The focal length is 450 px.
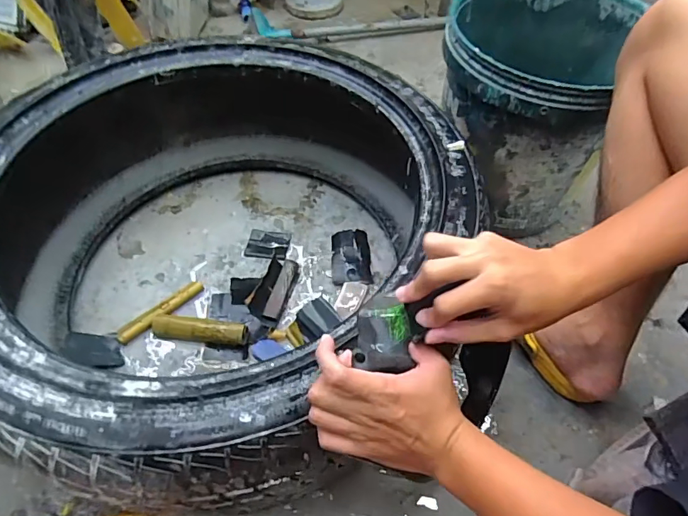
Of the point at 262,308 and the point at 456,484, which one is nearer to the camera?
the point at 456,484

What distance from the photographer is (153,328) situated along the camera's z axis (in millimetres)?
694

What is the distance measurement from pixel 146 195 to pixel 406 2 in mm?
942

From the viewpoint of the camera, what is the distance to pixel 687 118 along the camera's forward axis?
40.6cm

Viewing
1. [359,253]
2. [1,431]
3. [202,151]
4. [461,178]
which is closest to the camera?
[1,431]

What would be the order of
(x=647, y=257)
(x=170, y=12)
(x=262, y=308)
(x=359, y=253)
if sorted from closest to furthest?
(x=647, y=257) < (x=262, y=308) < (x=359, y=253) < (x=170, y=12)

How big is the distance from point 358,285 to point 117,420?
0.427 meters

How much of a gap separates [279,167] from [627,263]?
2.209 feet

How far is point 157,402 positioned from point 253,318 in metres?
0.319

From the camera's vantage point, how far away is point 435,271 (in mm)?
334

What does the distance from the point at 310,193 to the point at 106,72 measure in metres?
0.380

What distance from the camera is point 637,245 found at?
0.329 metres

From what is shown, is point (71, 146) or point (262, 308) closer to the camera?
point (262, 308)

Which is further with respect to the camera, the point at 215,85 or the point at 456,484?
the point at 215,85

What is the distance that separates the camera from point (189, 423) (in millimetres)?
374

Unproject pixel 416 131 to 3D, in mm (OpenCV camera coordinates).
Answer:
(98, -171, 612)

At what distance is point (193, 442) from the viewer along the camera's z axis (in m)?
0.367

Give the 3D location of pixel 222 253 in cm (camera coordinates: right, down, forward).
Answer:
(-21.1, -0.8, 78.8)

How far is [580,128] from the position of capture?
59.0 cm

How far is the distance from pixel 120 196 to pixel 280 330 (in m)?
0.395

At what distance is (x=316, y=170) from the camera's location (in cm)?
86.4

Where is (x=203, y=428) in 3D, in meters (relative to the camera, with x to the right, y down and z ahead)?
(-0.116, 0.139, 0.373)

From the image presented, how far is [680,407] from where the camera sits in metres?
0.417
